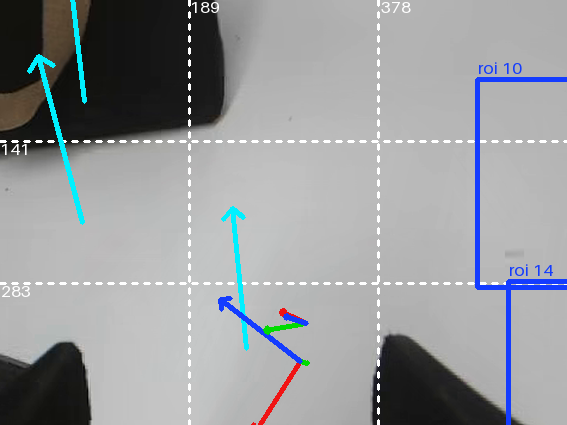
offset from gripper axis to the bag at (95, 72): Left: 3 in, up: 1 in
